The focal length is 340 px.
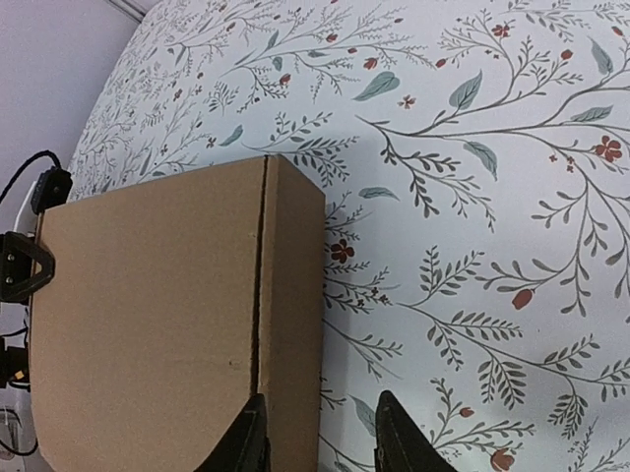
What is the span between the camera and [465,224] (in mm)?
160

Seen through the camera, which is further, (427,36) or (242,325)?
(427,36)

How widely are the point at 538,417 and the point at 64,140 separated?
84.9 cm

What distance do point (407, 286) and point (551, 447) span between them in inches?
4.48

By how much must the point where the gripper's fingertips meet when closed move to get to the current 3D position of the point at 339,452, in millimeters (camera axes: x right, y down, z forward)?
(12, 69, 66)

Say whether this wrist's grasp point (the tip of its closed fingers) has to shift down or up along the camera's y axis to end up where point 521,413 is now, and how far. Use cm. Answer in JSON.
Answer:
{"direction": "down", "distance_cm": 3.1}

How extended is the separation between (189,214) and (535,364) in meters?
0.18

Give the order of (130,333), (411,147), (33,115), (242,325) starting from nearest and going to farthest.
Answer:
(242,325) → (130,333) → (411,147) → (33,115)

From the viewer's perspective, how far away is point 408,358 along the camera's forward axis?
0.16 m

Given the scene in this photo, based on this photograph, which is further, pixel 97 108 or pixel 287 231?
pixel 97 108

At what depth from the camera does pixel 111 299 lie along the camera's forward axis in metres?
0.17

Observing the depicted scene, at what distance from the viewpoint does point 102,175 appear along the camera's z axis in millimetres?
422

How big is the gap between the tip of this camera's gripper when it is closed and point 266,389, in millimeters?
40

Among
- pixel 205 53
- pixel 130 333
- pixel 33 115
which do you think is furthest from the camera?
pixel 33 115

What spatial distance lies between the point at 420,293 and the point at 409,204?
0.05 meters

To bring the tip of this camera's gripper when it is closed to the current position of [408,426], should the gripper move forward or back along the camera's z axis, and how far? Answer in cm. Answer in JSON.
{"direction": "back", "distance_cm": 2.3}

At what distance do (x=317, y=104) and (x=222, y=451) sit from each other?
22.4 centimetres

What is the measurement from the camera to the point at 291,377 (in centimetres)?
14.2

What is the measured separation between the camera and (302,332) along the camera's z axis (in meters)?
0.15

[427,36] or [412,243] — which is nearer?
[412,243]

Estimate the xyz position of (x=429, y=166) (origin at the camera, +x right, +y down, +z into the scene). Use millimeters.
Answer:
(63, -38, 178)

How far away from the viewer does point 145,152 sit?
35.8 cm

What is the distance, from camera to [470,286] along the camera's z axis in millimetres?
151

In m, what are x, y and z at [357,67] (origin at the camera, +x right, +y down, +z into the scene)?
(0.030, -0.122, 0.224)

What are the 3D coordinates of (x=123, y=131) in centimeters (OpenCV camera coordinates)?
(-28.3, -15.2, 42.2)

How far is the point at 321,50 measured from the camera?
0.25m

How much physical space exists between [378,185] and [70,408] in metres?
0.27
